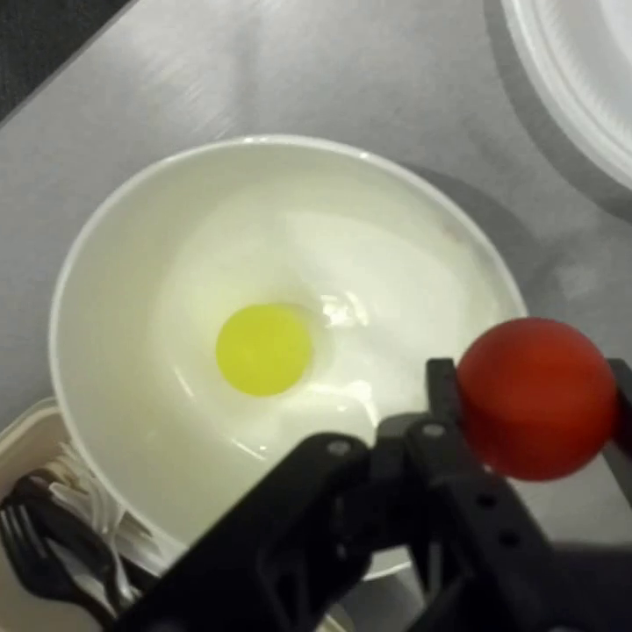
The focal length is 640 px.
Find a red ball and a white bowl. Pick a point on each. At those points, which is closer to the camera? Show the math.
Red ball: at (538, 391), depth ≈ 13.7 cm
White bowl: at (265, 218), depth ≈ 26.7 cm
Depths: 13.7 < 26.7
Closer: red ball
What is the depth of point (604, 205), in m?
0.276
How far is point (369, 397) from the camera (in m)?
0.297
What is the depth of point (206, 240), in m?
0.268
